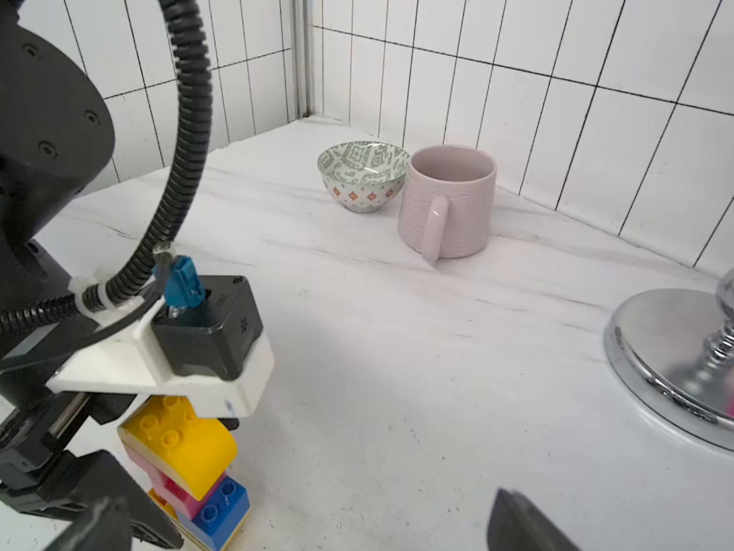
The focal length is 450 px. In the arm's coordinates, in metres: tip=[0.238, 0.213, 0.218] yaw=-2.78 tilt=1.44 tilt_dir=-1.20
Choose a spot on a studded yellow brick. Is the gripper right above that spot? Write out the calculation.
Studded yellow brick: pixel (184, 444)
Where the gripper would land: below the image
Gap right in the image ≈ -0.067 m
Gap up in the image ≈ 0.095 m
Image right, in the arm's axes = (cos(yaw), sin(yaw)) = (cos(-2.78), sin(-2.78)) = (-0.935, -0.354)
Image up, in the arm's axes = (-sin(yaw), cos(yaw)) = (0.354, -0.935)
Move = gap right × image right + gap up × image up = -0.067 × (-0.935, -0.354) + 0.095 × (0.354, -0.935) = (0.096, -0.065) m
Goal = tip + move = (0.238, 0.213) + (0.096, -0.065) = (0.334, 0.148) m
Distance to move = √(0.096² + (-0.065)²) = 0.116 m
Lined up (within 0.02 m)? 0.116 ≥ 0.02, so no
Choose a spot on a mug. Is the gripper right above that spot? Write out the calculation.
Mug: pixel (449, 194)
Where the gripper would land: below the image
Gap right in the image ≈ 0.137 m
Gap up in the image ≈ 0.356 m
Image right, in the arm's axes = (cos(yaw), sin(yaw)) = (cos(-2.78), sin(-2.78)) = (-0.935, -0.354)
Image up, in the arm's axes = (-sin(yaw), cos(yaw)) = (0.354, -0.935)
Move = gap right × image right + gap up × image up = 0.137 × (-0.935, -0.354) + 0.356 × (0.354, -0.935) = (-0.002, -0.381) m
Goal = tip + move = (0.238, 0.213) + (-0.002, -0.381) = (0.236, -0.168) m
Distance to move = √((-0.002)² + (-0.381)²) = 0.381 m
Lined up (within 0.02 m)? 0.381 ≥ 0.02, so no
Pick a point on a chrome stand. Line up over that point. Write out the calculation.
Chrome stand: pixel (713, 359)
Where the gripper would land: below the image
Gap right in the image ≈ 0.311 m
Gap up in the image ≈ 0.201 m
Image right, in the arm's axes = (cos(yaw), sin(yaw)) = (cos(-2.78), sin(-2.78)) = (-0.935, -0.354)
Image up, in the arm's axes = (-sin(yaw), cos(yaw)) = (0.354, -0.935)
Move = gap right × image right + gap up × image up = 0.311 × (-0.935, -0.354) + 0.201 × (0.354, -0.935) = (-0.220, -0.298) m
Goal = tip + move = (0.238, 0.213) + (-0.220, -0.298) = (0.018, -0.085) m
Distance to move = √((-0.220)² + (-0.298)²) = 0.370 m
Lined up before moving (within 0.02 m)? 0.370 ≥ 0.02, so no
